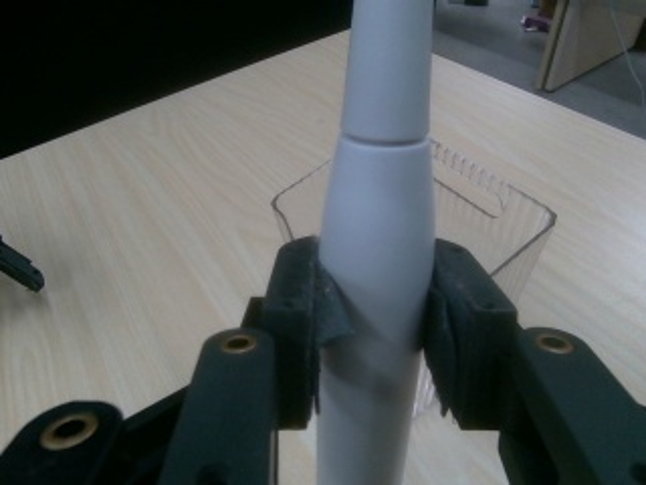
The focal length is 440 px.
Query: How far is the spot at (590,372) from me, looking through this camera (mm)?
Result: 61 millimetres
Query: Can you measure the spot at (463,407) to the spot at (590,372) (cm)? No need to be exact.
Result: 2 centimetres
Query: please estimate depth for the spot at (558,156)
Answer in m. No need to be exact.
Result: 0.40 metres
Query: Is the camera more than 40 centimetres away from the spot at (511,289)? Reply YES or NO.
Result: NO
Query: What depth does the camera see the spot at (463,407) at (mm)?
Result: 75 millimetres
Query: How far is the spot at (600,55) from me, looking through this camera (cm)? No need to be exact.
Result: 162 centimetres
